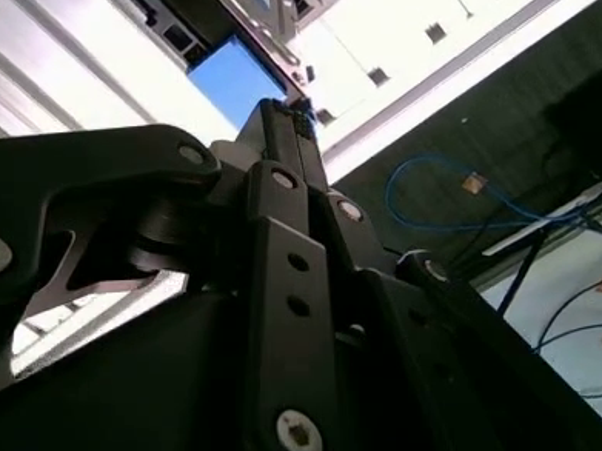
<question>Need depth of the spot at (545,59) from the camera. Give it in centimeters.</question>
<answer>120.7</answer>
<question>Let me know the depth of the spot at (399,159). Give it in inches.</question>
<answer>52.2</answer>
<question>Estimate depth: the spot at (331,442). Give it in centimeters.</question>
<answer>6.9</answer>
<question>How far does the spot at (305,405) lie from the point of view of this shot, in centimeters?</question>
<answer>7.1</answer>
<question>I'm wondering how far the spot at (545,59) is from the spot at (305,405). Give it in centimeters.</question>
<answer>127.6</answer>
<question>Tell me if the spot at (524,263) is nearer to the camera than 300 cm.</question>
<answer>Yes</answer>
